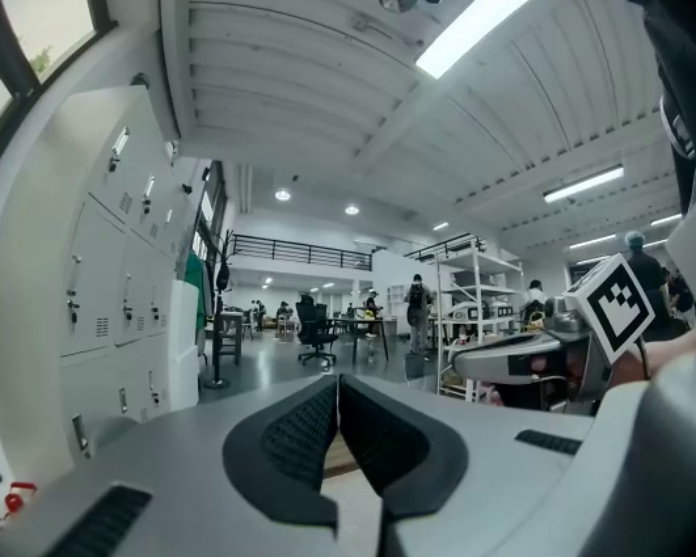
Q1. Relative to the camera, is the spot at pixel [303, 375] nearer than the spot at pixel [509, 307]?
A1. yes

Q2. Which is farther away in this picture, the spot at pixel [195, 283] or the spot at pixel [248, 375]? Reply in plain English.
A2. Looking at the spot at pixel [195, 283] and the spot at pixel [248, 375], the one further back is the spot at pixel [248, 375].

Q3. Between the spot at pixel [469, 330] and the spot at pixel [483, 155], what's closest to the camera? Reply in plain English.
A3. Out of the spot at pixel [469, 330] and the spot at pixel [483, 155], closest to the camera is the spot at pixel [483, 155].

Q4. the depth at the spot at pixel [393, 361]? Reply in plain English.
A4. The picture puts the spot at pixel [393, 361] at a depth of 11.0 feet.

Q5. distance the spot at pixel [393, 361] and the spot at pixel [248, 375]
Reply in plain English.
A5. Between the spot at pixel [393, 361] and the spot at pixel [248, 375], the distance is 7.8 feet.

